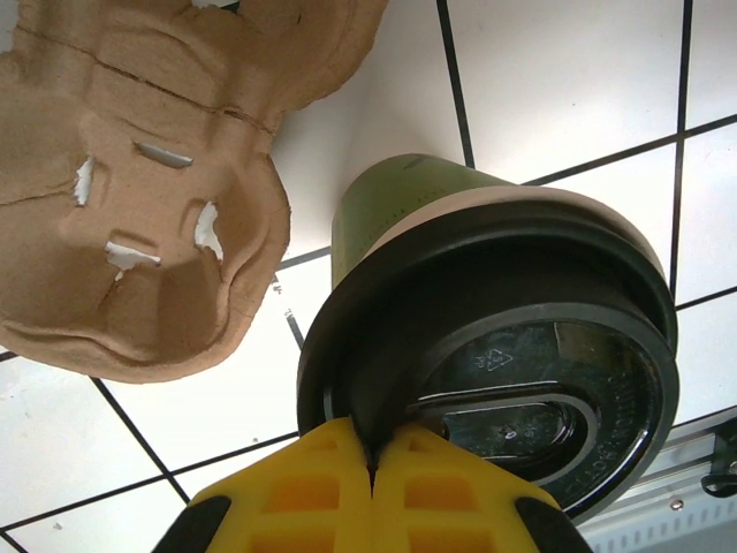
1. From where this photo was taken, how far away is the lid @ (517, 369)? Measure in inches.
3.4
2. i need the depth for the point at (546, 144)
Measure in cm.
20.1
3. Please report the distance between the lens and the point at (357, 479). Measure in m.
0.069
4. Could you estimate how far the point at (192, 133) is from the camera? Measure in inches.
5.4
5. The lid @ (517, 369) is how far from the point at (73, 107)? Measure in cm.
16.1
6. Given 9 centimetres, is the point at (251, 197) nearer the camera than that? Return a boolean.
False
